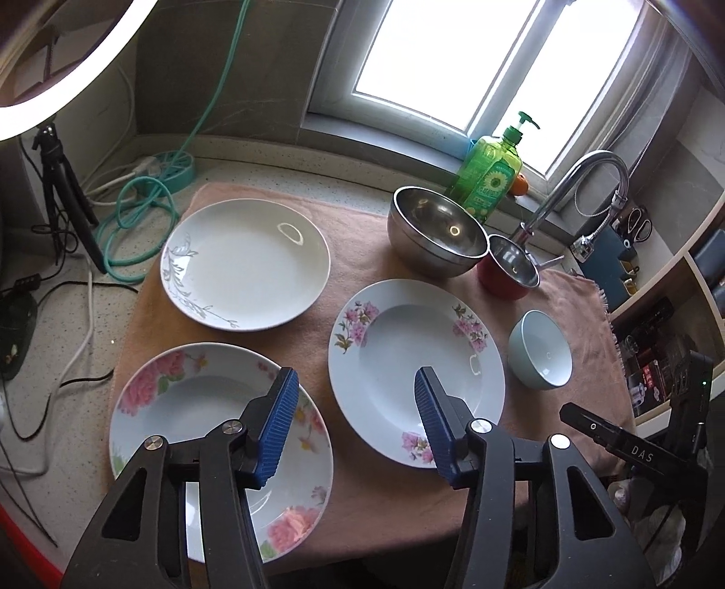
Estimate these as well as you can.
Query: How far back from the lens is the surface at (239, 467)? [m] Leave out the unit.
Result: 0.061
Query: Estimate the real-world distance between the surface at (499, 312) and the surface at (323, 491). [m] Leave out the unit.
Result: 0.341
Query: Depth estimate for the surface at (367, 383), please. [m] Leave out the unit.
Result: 0.246
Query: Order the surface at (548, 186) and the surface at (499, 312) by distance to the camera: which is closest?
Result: surface at (499, 312)
